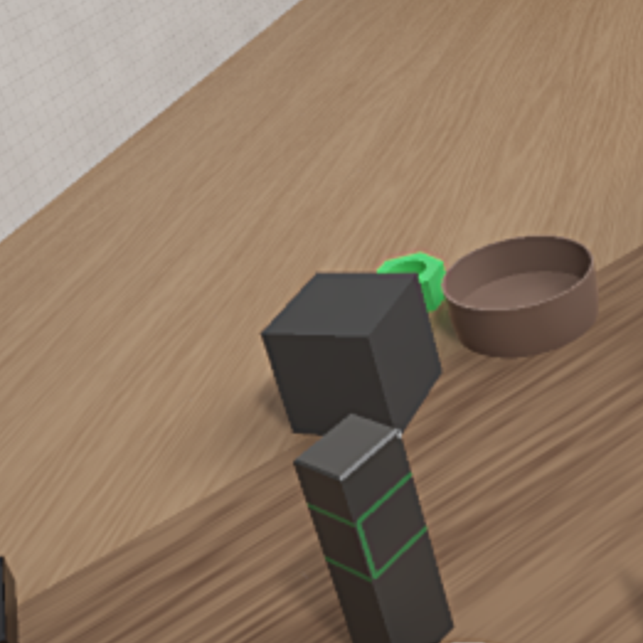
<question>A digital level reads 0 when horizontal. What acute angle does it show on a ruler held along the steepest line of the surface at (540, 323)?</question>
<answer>around 88 degrees</answer>
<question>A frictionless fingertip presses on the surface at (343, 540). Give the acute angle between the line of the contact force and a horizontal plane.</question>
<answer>around 0 degrees</answer>
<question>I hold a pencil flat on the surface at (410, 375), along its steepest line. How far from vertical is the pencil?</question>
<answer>around 0 degrees</answer>
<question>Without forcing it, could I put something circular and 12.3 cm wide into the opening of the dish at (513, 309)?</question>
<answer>no</answer>
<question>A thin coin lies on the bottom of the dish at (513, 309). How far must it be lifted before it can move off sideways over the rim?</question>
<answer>around 1.9 cm</answer>
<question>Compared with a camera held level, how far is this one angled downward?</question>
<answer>around 27 degrees</answer>
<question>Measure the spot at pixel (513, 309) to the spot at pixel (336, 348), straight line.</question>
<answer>around 8.1 cm</answer>
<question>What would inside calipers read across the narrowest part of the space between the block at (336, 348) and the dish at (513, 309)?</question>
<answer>around 1.7 cm</answer>
